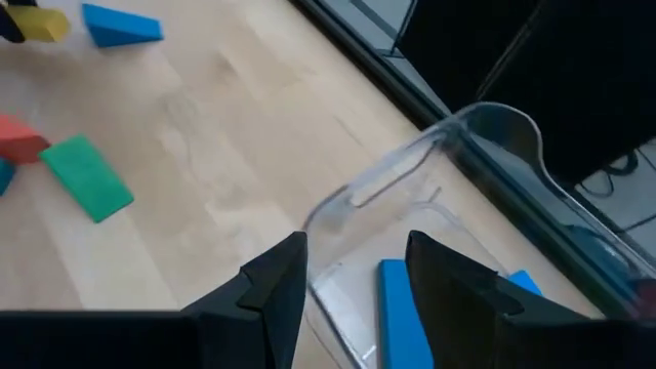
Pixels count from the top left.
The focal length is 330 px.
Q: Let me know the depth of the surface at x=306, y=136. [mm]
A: 296 mm
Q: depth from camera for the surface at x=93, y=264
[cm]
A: 21.8 cm
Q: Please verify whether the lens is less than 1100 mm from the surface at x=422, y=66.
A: No
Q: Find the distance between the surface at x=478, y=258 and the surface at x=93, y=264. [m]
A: 0.278 m
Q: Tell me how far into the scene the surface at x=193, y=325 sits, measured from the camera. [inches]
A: 1.3 in
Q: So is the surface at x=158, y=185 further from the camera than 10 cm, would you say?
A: Yes
